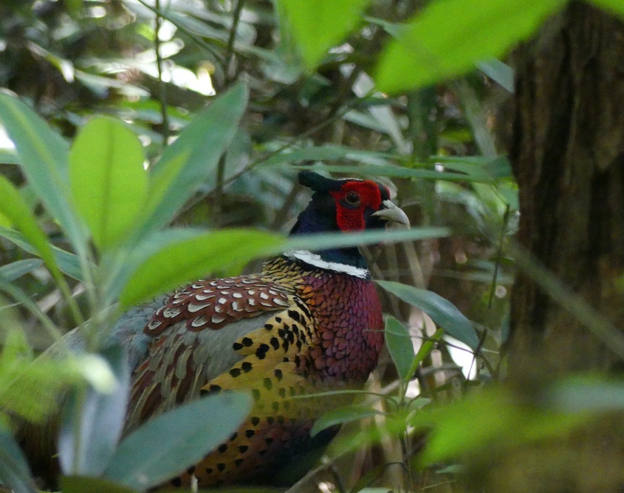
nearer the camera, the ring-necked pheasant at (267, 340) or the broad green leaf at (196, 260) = The broad green leaf
